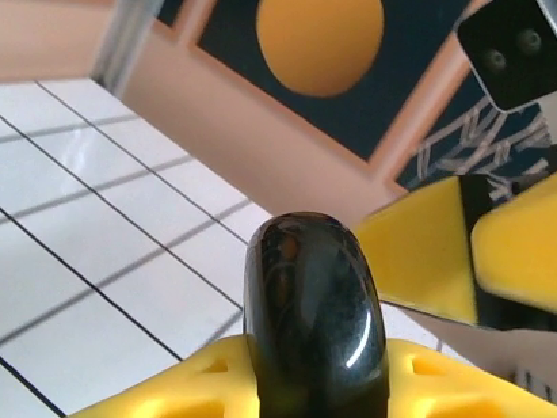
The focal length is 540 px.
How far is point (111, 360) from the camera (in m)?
0.394
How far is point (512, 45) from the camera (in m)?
0.195
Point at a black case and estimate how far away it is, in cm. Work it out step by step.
Position in the image: (304, 348)
Endpoints: (254, 361), (385, 346)
Apparent span = √((385 − 254)² + (361 − 346)²) = 132 px
Physical span ≈ 1.8 cm
Depth = focal length × physical span ÷ apparent span = 540 × 1.8 ÷ 132 = 7.4 cm
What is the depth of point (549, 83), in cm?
19.0
